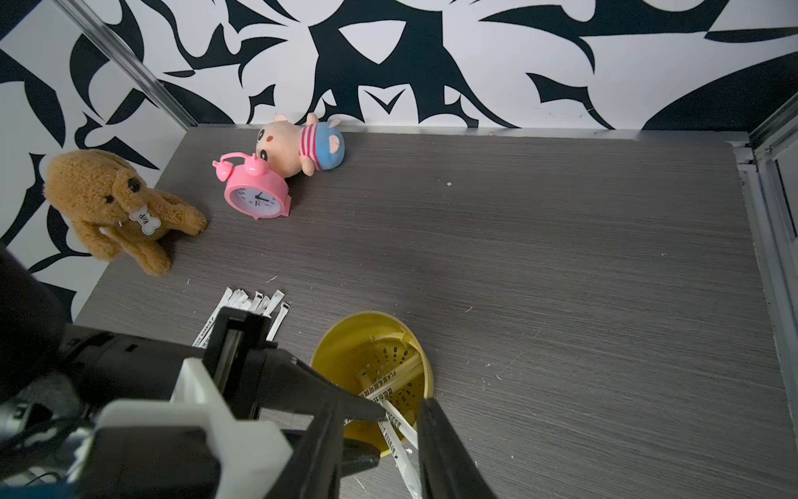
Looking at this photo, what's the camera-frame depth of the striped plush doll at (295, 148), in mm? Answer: Maybe 510 mm.
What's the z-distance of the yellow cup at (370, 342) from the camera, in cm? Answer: 30.1 cm, roughly.
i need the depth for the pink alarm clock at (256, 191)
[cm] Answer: Somewhere near 48.6 cm.
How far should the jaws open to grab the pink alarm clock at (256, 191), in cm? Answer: The pink alarm clock at (256, 191): about 10.1 cm.
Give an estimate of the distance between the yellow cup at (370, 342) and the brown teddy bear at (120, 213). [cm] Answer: Around 47.6 cm.
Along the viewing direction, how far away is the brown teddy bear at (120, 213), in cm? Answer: The brown teddy bear at (120, 213) sits about 46.4 cm away.
